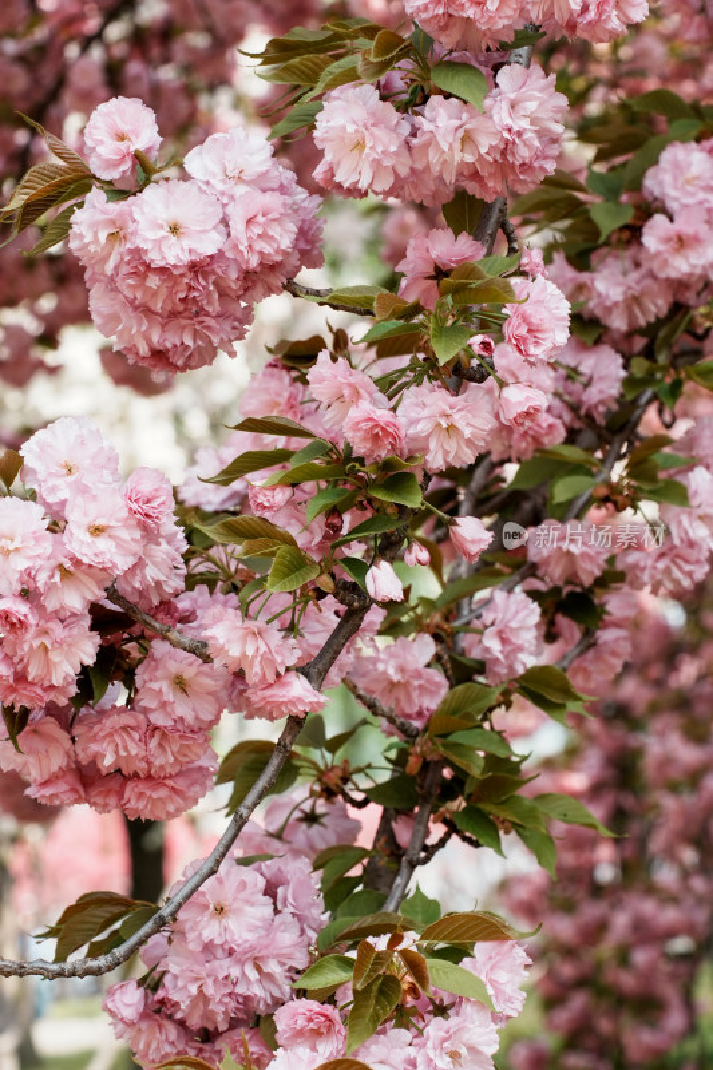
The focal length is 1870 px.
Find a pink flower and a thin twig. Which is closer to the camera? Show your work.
Pink flower: pixel (361, 141), depth ≈ 94.5 cm
Thin twig: pixel (416, 836), depth ≈ 108.2 cm
Compare the depths: 94.5 < 108.2
Closer: pink flower
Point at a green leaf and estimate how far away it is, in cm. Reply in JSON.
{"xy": [468, 928], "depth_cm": 89.2}
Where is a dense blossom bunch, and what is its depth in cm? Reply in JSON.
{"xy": [187, 240], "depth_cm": 93.0}
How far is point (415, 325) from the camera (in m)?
0.909
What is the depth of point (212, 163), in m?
0.965
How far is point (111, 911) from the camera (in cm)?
100.1
